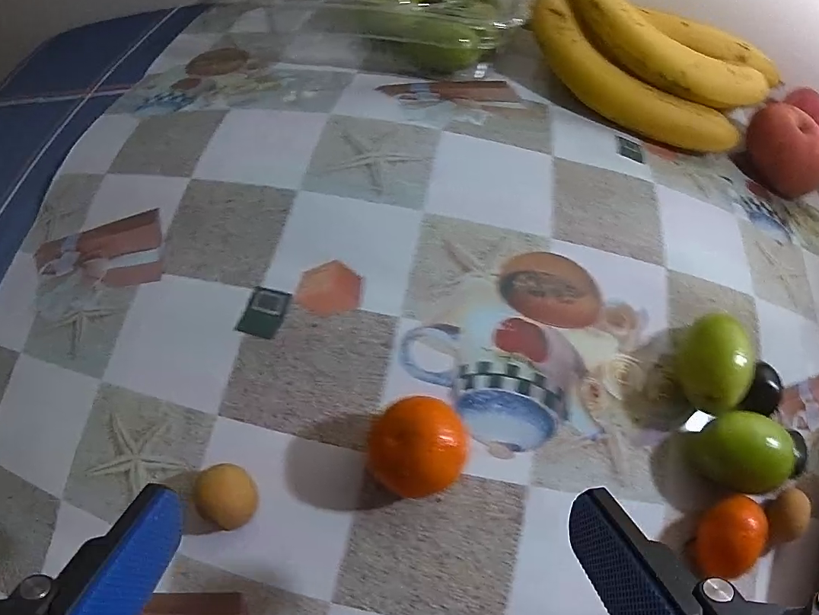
Query: Seen from behind a backlit sign showing this photo, does the loose tangerine at (x=417, y=446) appear to the left or right of the small tan round fruit at (x=226, y=496)?
Result: Left.
Query: To increase the gap between the small tan round fruit at (x=226, y=496) and the loose tangerine at (x=417, y=446) by moving only the small tan round fruit at (x=226, y=496), do I sweep it left or right in the image?
Result: Left.
